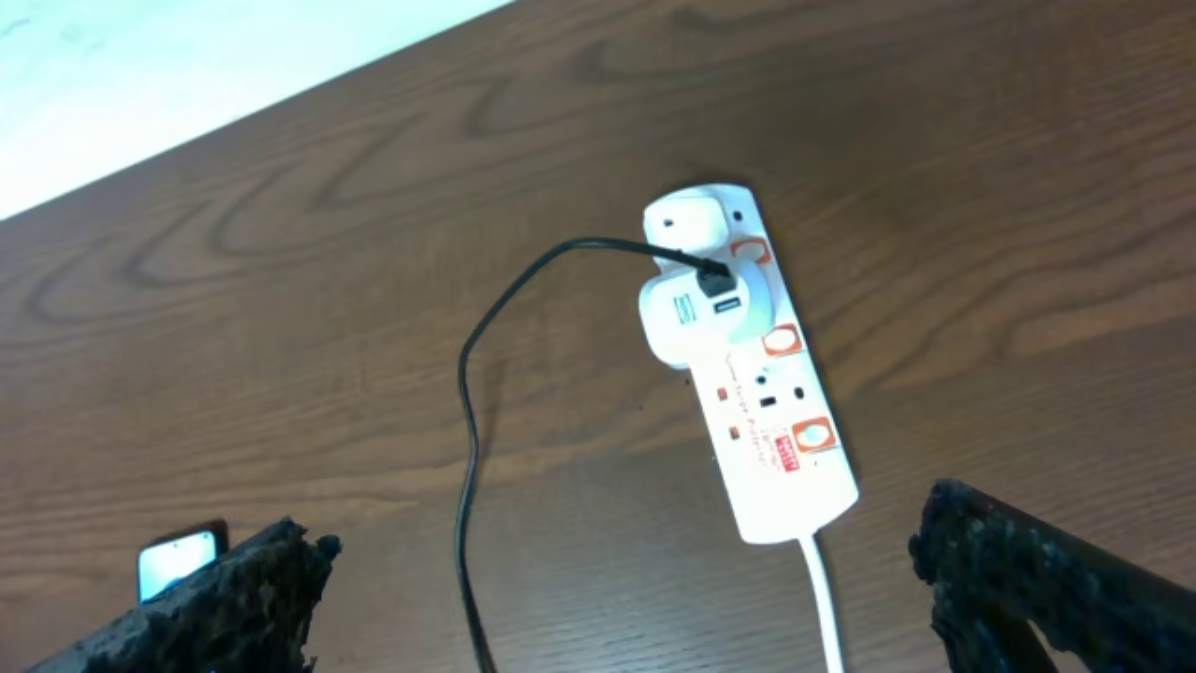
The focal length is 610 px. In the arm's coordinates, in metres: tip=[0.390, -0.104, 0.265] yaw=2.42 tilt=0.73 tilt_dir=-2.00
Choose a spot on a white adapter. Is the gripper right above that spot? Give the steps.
White adapter: at (729, 335)
Where the gripper would land: (712, 514)
Gap right in the picture ~ 0.017 m
Gap up in the picture ~ 0.091 m
Picture right, in the arm's axes = (cos(yaw), sin(yaw)) = (cos(2.42), sin(2.42)) = (-0.751, 0.661)
Picture up, in the arm's axes = (-sin(yaw), cos(yaw)) = (-0.661, -0.751)
Move = gap right * picture right + gap up * picture up = 0.017 * (-0.751, 0.661) + 0.091 * (-0.661, -0.751) = (-0.073, -0.057) m
New position = tip + move = (0.390, -0.104) + (-0.073, -0.057) = (0.317, -0.161) m
Length of the move = sqrt((-0.073)**2 + (-0.057)**2) = 0.093 m
Lined up (within 0.02 m)? 0.093 >= 0.02, so no
